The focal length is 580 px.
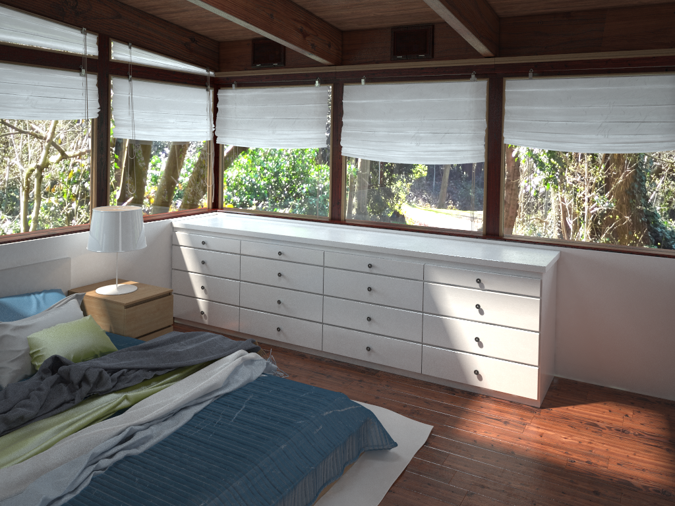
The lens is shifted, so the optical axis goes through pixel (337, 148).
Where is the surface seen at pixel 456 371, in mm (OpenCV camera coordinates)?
(775, 1451, 3749)

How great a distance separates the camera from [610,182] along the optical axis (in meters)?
3.95

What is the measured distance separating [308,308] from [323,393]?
51.8 inches

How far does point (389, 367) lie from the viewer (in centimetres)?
402

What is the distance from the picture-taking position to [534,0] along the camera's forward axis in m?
3.95

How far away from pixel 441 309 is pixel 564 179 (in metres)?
1.29

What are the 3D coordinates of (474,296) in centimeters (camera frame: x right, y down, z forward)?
(88, 95, 369)

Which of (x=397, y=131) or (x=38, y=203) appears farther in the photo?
(x=397, y=131)

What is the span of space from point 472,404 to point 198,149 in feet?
10.8

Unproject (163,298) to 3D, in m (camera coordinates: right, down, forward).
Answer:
(-1.23, 1.06, 4.09)

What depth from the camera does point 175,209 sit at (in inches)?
206

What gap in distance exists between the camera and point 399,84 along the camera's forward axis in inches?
182

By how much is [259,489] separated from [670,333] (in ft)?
9.23

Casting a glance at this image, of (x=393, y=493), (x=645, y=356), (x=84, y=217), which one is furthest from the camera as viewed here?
(x=84, y=217)

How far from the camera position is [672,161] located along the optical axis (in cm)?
377

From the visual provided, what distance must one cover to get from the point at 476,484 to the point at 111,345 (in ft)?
7.11

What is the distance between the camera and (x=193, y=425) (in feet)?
8.63

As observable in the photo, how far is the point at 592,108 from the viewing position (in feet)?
12.9

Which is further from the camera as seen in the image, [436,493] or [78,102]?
[78,102]

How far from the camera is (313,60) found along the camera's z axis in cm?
518

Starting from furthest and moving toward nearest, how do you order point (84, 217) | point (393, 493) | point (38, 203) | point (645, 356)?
point (84, 217)
point (38, 203)
point (645, 356)
point (393, 493)

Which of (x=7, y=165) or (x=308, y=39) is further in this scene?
(x=308, y=39)

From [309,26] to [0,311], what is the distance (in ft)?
9.46
